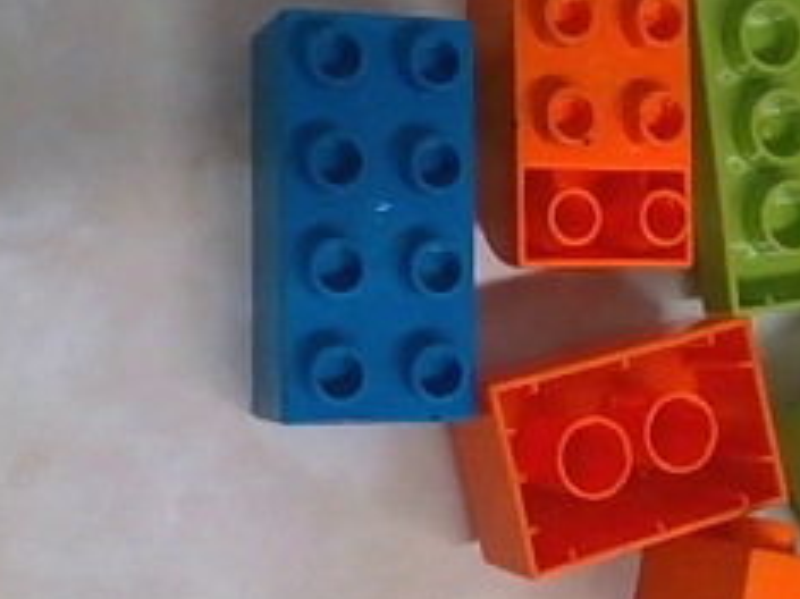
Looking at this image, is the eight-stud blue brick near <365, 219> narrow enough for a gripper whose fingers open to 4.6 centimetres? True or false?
true
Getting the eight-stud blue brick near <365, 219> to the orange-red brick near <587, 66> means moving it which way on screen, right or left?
right
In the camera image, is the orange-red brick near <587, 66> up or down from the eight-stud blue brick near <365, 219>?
up
